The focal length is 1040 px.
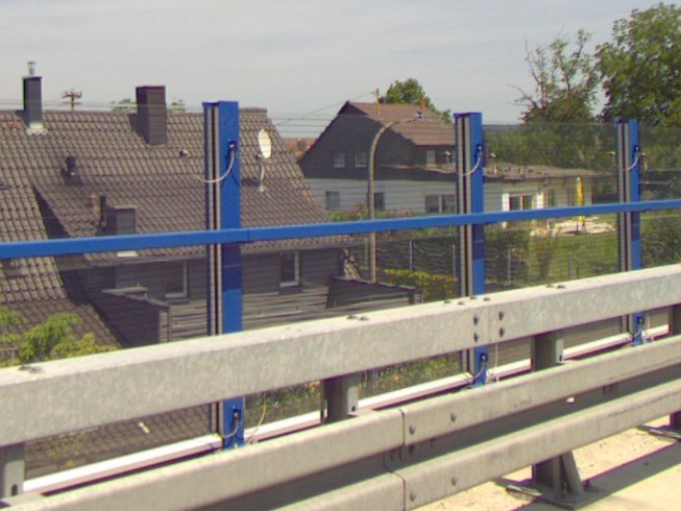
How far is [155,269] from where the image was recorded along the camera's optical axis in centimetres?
2463

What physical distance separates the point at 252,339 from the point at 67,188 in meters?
6.50

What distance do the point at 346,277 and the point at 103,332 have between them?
25.1ft

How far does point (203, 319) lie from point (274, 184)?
8427 millimetres

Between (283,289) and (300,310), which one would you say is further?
(283,289)

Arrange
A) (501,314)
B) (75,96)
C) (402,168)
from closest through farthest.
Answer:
(75,96)
(501,314)
(402,168)

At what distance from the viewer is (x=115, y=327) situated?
22526 mm

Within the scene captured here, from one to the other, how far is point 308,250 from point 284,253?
834 mm

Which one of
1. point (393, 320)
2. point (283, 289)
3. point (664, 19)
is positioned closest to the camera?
point (393, 320)

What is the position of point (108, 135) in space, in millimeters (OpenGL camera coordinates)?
(-6338, 3136, -27779)

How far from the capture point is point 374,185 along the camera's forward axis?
219ft

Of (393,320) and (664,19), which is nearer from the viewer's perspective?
(393,320)

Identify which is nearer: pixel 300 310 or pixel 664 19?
pixel 300 310

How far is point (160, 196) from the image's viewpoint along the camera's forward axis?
26692mm

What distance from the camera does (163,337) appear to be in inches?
836

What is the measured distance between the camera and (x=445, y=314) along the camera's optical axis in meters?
43.2

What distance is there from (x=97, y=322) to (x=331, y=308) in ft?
17.5

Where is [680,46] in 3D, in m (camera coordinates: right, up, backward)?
(25.45, 15.49, -83.65)

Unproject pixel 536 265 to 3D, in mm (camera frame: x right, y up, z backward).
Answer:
(7413, -272, -42646)

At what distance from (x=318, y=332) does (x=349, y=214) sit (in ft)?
61.9

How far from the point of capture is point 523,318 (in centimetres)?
4084

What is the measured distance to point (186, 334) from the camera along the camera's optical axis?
2163cm

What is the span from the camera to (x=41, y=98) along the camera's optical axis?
26.7m
